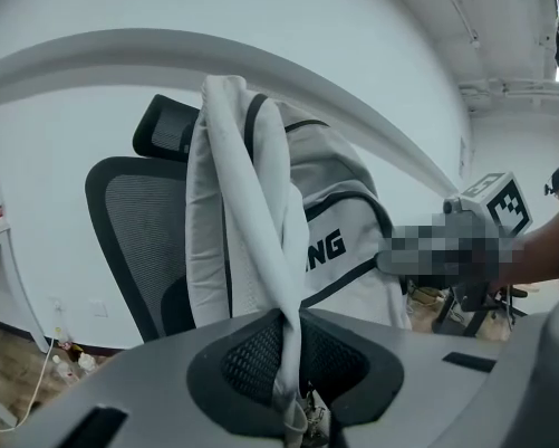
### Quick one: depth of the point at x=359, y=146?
844 mm

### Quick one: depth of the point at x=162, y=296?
313 mm

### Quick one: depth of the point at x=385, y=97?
653 mm

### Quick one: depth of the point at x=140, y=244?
294 mm

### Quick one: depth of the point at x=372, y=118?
738 mm

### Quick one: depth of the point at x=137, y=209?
295 mm

